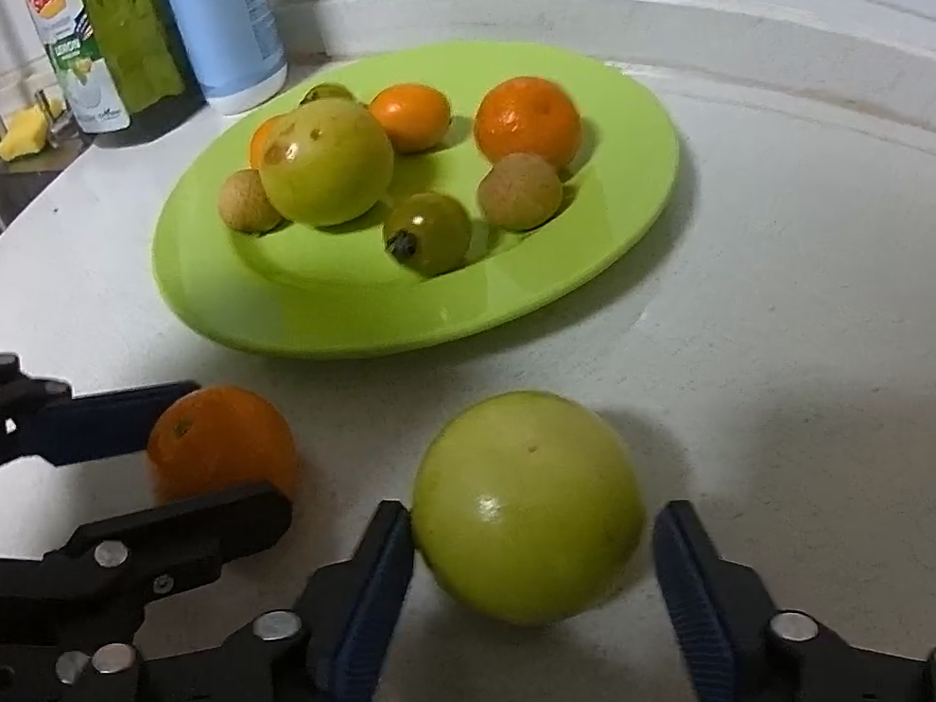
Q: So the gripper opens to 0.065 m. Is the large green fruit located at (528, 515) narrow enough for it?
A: yes
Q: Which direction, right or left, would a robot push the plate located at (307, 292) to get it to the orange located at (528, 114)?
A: right
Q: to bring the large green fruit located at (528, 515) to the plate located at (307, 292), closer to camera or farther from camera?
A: farther
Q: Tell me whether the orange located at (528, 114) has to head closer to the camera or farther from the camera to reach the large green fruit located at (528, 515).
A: closer
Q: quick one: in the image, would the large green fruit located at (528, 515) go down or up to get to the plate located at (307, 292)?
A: up
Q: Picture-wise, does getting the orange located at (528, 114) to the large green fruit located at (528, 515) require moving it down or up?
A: down
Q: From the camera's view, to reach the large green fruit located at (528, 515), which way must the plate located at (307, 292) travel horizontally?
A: right
